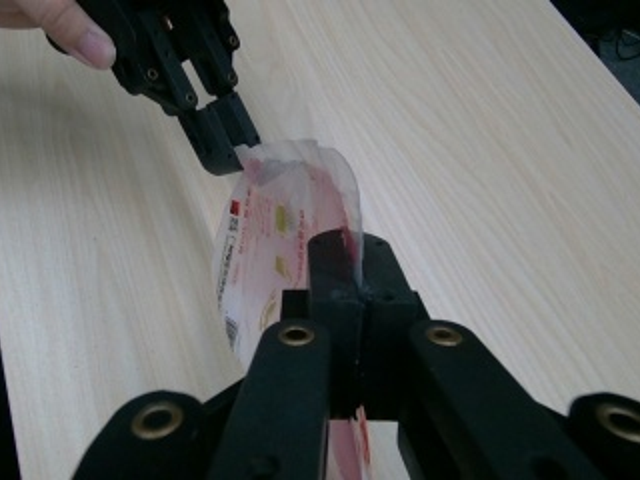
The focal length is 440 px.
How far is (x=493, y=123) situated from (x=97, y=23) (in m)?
0.335

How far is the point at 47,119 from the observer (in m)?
0.325

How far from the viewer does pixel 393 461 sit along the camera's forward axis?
0.271m

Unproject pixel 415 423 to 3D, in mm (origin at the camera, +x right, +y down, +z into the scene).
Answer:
(16, 31, 74)

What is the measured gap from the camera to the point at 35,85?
0.336 meters

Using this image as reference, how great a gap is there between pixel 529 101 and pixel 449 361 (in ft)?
1.426

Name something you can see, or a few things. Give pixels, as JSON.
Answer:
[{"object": "bag", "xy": [285, 211]}]

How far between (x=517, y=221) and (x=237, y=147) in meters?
0.246

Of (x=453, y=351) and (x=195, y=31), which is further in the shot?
(x=195, y=31)

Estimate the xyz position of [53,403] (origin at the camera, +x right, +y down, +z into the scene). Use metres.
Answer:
(-0.157, 0.096, 0.249)

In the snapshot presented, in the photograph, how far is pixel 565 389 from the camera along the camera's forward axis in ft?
1.020

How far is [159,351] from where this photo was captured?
272mm

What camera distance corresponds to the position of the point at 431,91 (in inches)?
16.13

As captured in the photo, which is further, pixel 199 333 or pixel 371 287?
pixel 199 333

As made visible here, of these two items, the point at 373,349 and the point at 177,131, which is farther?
the point at 177,131

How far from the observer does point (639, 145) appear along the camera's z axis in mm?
430

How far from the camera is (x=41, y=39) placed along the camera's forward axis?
35.5cm

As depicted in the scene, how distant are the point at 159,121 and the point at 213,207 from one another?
89 mm
